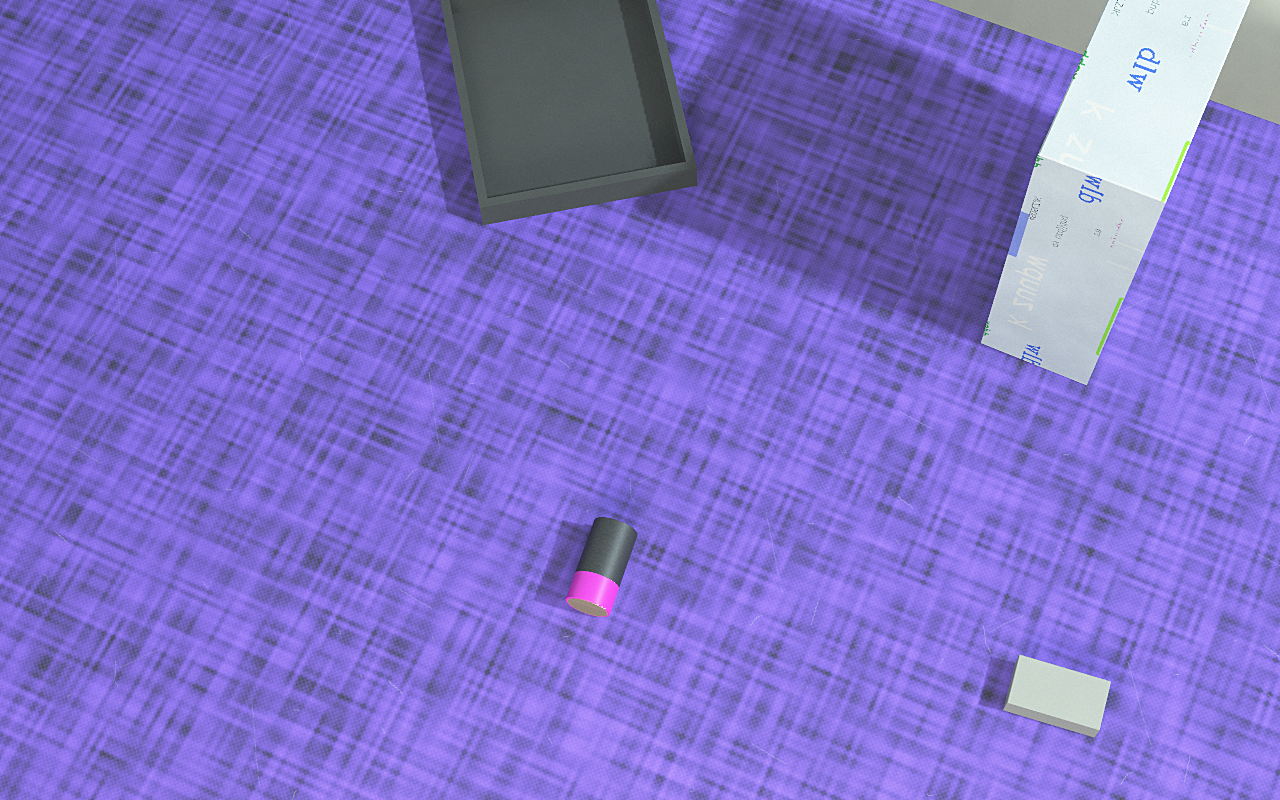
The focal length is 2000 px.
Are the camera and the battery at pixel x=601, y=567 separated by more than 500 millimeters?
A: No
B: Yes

B

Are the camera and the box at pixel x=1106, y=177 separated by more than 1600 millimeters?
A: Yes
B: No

B

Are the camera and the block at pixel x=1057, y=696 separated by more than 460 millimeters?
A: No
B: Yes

B

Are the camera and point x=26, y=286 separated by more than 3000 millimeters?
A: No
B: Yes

A

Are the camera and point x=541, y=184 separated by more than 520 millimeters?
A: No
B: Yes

B

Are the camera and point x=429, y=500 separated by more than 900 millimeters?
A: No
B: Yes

B

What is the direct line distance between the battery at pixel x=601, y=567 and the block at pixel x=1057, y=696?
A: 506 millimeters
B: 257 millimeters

B

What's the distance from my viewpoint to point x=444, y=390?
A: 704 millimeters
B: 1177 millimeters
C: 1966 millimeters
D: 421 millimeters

B

